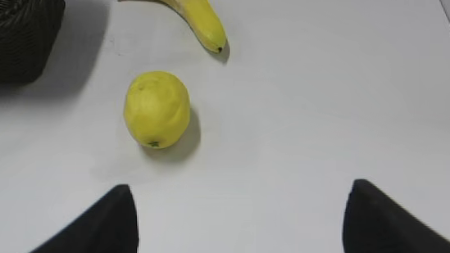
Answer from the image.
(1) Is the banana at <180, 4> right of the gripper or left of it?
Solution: From what I can see, left.
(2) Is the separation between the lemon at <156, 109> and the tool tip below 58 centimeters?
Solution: yes
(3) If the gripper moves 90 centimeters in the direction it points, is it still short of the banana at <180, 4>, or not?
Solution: no
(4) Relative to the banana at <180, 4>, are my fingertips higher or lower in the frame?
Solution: The fingertips are lower in the frame.
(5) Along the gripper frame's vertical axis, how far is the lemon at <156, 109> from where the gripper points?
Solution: Move the gripper 5.7 centimeters down.
